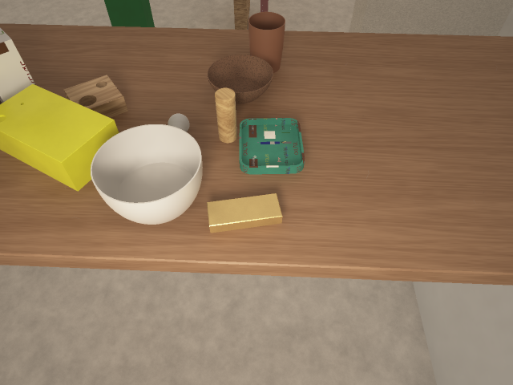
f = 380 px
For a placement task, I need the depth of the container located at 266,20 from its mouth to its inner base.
3 inches.
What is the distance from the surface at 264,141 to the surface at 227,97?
4 inches.
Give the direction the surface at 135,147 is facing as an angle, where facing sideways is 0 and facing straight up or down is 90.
11 degrees.
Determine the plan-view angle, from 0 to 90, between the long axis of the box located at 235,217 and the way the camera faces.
80 degrees.
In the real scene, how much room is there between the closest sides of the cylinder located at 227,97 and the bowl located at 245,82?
2 inches.
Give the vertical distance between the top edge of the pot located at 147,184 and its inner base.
2 inches.
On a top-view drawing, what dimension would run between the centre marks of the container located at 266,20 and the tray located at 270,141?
8 inches.
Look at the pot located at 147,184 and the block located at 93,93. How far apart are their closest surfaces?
5 inches.
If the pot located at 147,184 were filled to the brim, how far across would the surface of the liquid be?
5 inches.
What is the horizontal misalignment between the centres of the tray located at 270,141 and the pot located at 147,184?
7 inches.
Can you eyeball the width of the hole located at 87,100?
1 inch.
